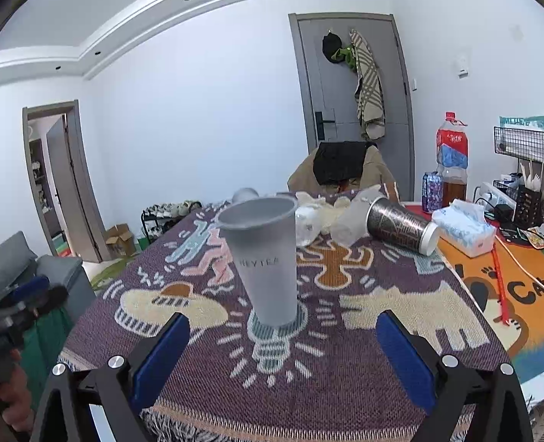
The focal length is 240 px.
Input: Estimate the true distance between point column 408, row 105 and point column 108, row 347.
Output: ~2185 mm
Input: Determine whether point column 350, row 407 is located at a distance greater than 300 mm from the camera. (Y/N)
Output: N
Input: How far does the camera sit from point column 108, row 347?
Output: Maybe 255 mm.
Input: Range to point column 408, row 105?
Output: 1528 mm from the camera.
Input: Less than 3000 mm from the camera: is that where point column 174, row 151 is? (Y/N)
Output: Y
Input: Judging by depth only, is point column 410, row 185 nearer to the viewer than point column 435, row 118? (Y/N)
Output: N
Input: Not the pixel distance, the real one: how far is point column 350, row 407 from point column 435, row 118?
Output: Approximately 1670 mm.
